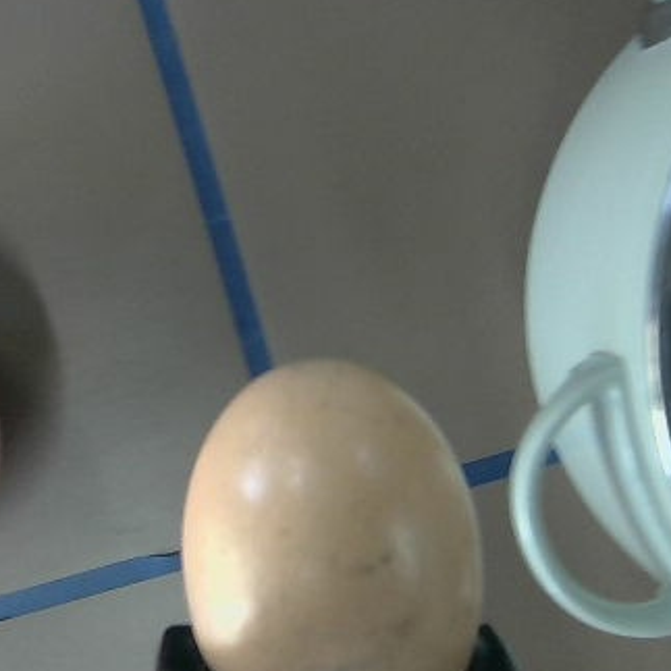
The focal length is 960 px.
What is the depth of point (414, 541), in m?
0.132
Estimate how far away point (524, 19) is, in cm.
34.9
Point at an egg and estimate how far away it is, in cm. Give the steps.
Pixel: (329, 534)
Edge pixels: (183, 565), (480, 565)
Size in the image = 480 - 183 = 297 px
Real size ~ 4.4 cm
Depth = focal length * real size / size in the image = 960 * 4.4 / 297 = 14.2 cm
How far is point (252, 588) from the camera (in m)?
0.131
